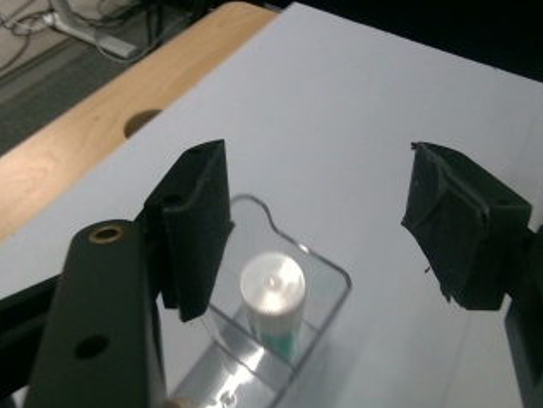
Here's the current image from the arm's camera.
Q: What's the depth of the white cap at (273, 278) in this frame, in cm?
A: The white cap at (273, 278) is at a depth of 13.9 centimetres.
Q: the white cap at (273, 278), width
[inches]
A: Side to side, the width of the white cap at (273, 278) is about 0.9 inches.
